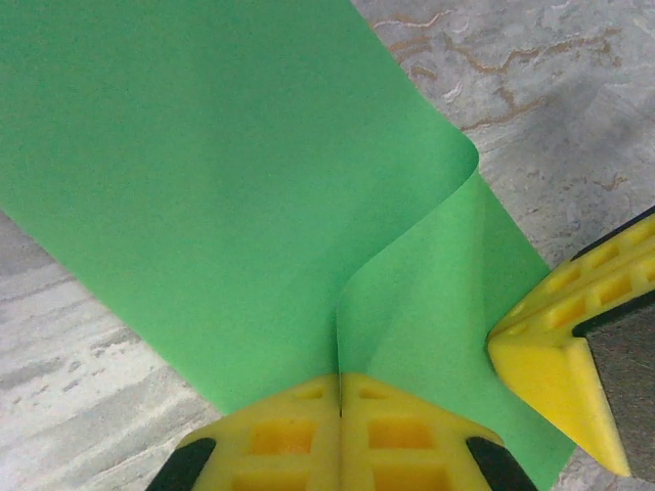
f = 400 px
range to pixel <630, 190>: 6 inches
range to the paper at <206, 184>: 4 inches
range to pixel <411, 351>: 4 inches
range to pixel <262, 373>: 4 inches
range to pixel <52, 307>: 3 inches
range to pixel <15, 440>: 3 inches
